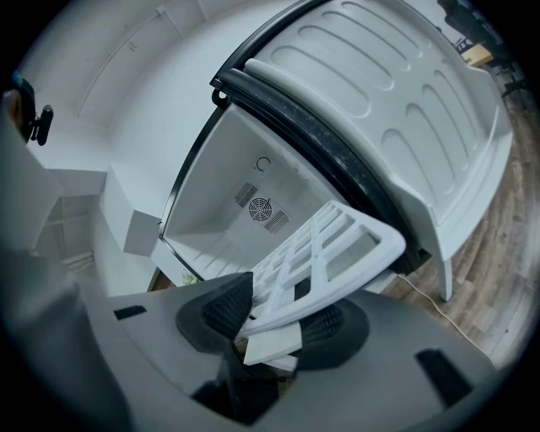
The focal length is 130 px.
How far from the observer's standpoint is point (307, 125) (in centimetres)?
11.5

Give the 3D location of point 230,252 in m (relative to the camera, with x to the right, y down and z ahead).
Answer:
(-0.138, 0.133, 0.421)

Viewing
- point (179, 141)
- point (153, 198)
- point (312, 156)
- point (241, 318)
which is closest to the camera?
point (241, 318)

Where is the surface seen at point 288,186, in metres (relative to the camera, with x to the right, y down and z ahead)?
(0.055, -0.086, 0.388)

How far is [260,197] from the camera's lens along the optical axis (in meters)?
0.41

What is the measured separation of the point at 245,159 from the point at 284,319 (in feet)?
1.21

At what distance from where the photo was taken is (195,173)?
0.749 ft

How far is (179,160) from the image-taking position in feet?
1.84

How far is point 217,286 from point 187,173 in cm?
23.4

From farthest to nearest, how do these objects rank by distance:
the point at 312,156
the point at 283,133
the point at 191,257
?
the point at 191,257, the point at 283,133, the point at 312,156

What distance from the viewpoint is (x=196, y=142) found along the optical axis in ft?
0.64

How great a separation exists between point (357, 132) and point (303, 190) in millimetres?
281

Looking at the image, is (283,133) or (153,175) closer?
(283,133)

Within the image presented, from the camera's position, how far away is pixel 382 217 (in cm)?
12.5

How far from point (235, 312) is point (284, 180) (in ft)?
1.18

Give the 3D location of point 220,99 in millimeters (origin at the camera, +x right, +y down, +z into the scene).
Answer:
(-81, -186, 158)

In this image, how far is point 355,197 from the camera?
14.0 cm

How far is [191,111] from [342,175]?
77.5 centimetres

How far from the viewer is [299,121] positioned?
115mm

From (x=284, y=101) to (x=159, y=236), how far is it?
1.376ft

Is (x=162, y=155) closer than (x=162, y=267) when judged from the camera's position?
Yes

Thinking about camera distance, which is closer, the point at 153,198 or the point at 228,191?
the point at 228,191

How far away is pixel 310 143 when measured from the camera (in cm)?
12.7
